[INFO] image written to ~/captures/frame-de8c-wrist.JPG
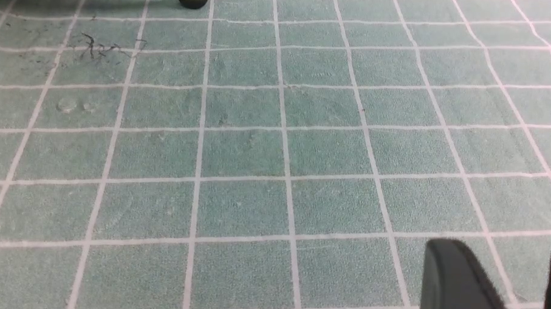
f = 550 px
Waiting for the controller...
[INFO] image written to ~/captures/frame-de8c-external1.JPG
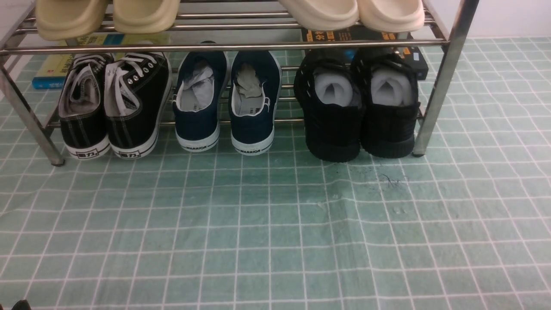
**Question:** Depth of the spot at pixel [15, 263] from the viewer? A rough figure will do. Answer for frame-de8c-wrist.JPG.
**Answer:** 261 mm.

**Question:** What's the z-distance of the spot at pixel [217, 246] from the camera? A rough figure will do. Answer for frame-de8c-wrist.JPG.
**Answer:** 270 mm.

